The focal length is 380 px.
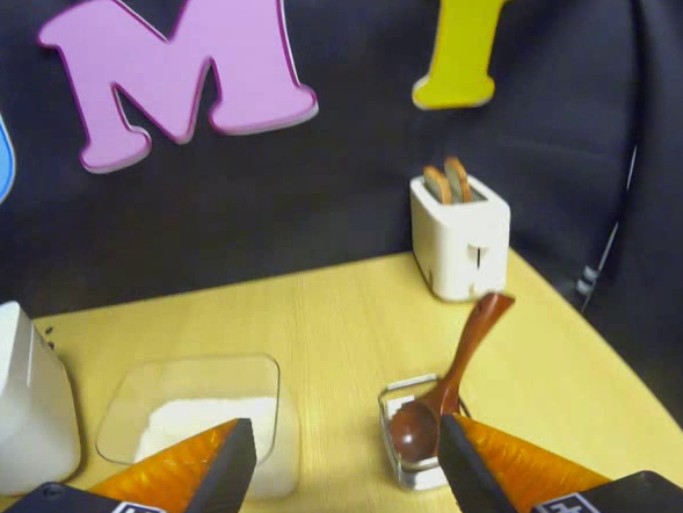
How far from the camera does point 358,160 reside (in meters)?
0.604

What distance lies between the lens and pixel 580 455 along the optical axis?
0.288 m

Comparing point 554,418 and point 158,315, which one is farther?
point 158,315

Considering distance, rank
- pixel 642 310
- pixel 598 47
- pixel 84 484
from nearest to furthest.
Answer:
pixel 84 484 → pixel 598 47 → pixel 642 310

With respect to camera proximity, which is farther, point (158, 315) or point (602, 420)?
point (158, 315)

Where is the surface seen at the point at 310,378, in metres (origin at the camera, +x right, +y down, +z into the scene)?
(-0.042, 0.189, 0.483)

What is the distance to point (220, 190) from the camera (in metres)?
0.566

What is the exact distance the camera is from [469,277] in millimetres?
557

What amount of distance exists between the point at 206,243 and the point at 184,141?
0.227 meters

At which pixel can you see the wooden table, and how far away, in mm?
[341, 329], 571 mm

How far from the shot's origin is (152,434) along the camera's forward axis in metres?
0.367

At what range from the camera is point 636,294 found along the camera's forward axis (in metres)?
0.585

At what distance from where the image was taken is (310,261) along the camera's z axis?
2.373 ft

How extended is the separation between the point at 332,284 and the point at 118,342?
42.9 centimetres

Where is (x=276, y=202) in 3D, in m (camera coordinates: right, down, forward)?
(-0.109, -0.104, 0.614)

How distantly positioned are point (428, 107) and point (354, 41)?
18.5cm

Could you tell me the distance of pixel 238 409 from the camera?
0.414 metres

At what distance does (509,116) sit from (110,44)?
2.164ft
